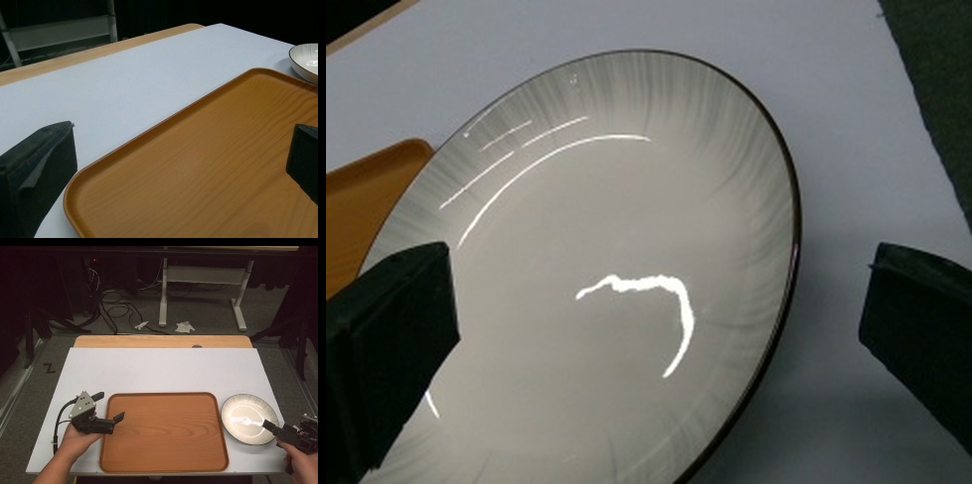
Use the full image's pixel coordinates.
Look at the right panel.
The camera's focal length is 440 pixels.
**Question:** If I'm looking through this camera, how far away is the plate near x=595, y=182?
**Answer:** The camera is 7.0 in from the plate near x=595, y=182.

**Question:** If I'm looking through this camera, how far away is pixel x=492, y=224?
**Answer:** The camera is 7.6 in from pixel x=492, y=224.

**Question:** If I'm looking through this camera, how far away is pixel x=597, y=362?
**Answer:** The camera is 5.7 in from pixel x=597, y=362.

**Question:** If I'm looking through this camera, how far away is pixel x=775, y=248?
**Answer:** The camera is 4.8 in from pixel x=775, y=248.

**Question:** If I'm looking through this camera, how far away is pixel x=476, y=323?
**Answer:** The camera is 6.8 in from pixel x=476, y=323.

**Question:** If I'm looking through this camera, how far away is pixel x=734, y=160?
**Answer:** The camera is 5.5 in from pixel x=734, y=160.

